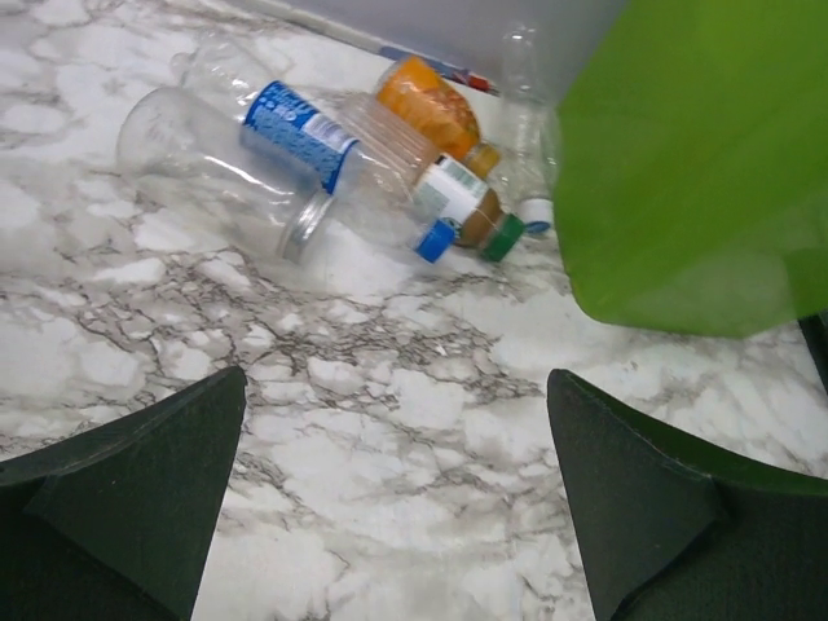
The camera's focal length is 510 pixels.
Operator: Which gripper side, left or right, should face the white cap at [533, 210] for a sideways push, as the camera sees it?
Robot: right
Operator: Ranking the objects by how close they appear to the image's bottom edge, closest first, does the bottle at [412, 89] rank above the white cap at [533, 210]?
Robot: no
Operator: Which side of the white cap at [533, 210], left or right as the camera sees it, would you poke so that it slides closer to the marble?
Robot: right
